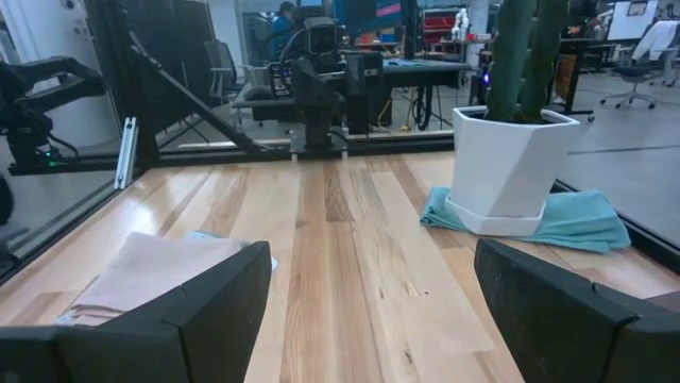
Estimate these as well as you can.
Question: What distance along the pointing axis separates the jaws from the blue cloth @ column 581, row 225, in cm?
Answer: Close to 27.0 cm.

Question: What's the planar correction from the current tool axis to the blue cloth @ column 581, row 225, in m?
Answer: Move the gripper 0.272 m right and 0.120 m down.

